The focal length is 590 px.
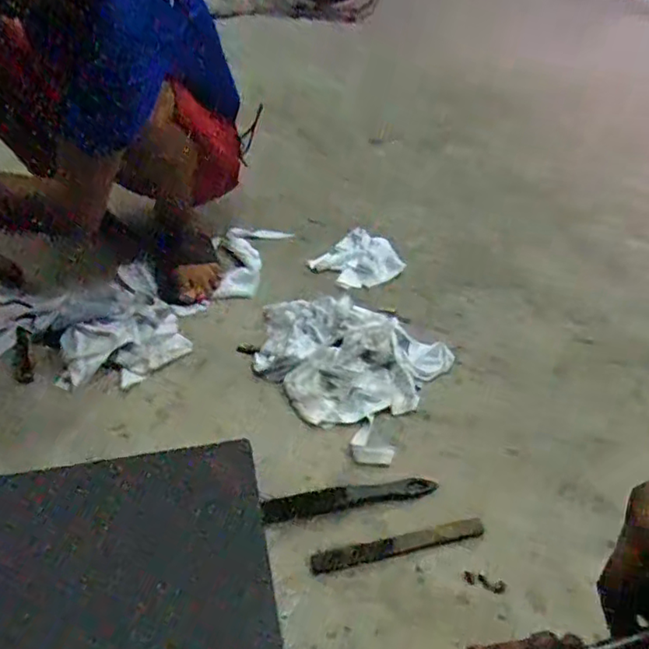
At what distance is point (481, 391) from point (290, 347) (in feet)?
1.116

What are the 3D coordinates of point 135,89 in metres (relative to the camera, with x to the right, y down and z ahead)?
(-0.361, -0.448, 1.124)

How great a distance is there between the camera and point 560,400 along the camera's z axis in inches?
40.25

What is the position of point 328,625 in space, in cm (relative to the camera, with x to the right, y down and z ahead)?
(0.4, 37.3, 73.2)

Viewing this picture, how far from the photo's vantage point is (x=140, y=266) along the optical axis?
1189 mm

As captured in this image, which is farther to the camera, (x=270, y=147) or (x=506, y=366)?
(x=270, y=147)

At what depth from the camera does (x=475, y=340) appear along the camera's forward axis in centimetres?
118.8

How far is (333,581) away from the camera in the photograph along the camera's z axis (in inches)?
29.66

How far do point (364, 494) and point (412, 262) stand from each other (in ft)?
2.031

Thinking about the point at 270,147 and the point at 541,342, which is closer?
the point at 541,342

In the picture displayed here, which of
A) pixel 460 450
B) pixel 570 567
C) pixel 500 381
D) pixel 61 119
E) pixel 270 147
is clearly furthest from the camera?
pixel 270 147

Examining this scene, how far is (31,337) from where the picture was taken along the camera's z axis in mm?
1062

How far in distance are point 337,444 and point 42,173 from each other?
33.19 inches

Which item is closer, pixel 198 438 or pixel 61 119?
pixel 198 438

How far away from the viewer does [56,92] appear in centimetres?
113.4

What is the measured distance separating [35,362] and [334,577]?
2.140 feet

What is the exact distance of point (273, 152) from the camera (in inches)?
58.67

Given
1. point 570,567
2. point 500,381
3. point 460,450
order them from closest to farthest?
point 570,567, point 460,450, point 500,381

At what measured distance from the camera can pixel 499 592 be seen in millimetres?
743

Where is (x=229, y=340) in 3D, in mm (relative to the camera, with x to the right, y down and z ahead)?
(-176, 29, 1092)

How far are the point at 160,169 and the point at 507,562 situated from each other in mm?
1000

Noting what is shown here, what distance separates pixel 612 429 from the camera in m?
0.974

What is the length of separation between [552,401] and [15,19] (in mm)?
1162
